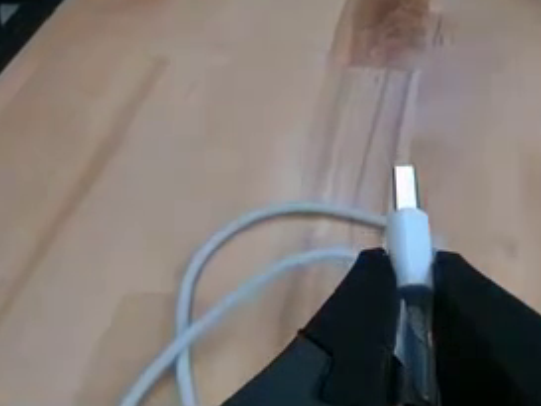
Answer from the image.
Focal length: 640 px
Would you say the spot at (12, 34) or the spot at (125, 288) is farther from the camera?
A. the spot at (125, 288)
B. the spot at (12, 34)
B.
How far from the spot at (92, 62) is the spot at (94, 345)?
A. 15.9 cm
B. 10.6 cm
A.
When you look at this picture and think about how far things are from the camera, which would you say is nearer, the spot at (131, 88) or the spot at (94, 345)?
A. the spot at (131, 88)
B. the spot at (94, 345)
B.
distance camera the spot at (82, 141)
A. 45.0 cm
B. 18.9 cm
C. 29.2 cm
C.
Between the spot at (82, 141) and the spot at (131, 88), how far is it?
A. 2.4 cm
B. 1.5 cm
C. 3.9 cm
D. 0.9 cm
C.
